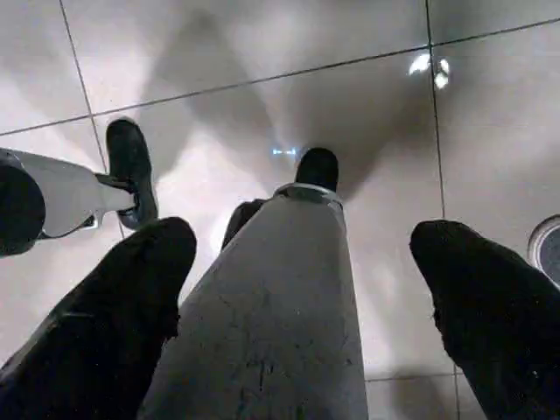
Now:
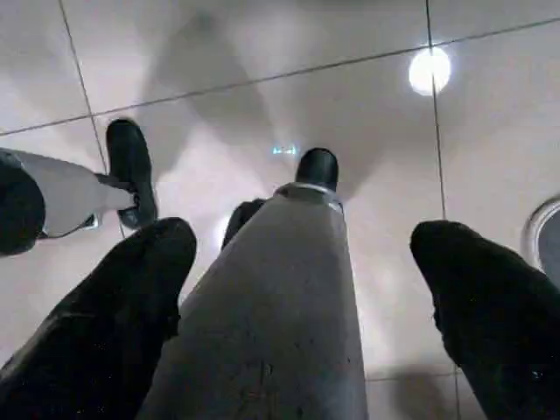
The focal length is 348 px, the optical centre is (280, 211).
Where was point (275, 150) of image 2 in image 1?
[275, 151]
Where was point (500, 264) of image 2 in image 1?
on the gripper
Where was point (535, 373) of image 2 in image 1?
on the gripper
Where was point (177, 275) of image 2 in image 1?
on the gripper
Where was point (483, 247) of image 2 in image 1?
on the gripper
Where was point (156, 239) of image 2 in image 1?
on the gripper
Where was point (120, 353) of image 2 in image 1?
on the gripper
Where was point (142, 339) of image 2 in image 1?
on the gripper
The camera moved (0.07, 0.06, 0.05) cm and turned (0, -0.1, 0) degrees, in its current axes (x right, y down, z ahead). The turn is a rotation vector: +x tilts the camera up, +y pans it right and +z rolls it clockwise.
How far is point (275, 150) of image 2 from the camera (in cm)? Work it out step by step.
Match in image 1: (275, 151)
Lens distortion: small
Without the rotation = (275, 151) rotated by (0, 0.1, 0) degrees = (276, 151)
Shift in x = 276 − 275 = 1 px, too small to triangulate
Depth by eye ≈ 56.9 cm
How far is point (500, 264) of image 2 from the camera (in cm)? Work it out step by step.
Match in image 1: it moves with the camera, so can't triangulate
Depth by eye ≈ 7.3 cm
